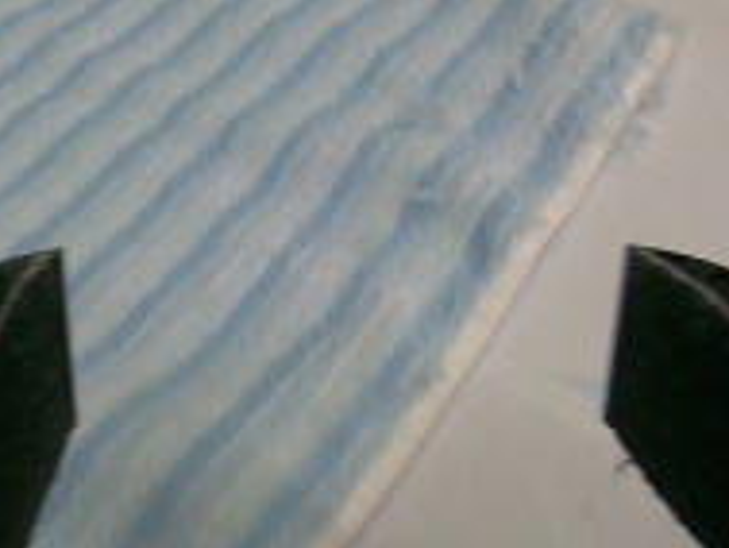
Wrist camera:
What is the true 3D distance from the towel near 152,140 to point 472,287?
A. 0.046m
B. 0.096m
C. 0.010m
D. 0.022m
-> B.
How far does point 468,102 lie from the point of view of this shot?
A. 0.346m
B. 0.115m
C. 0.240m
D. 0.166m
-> C.
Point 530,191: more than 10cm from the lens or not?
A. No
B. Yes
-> B.
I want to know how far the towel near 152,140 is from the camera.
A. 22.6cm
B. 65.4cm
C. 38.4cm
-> A.
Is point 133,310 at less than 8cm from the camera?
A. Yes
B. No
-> B.
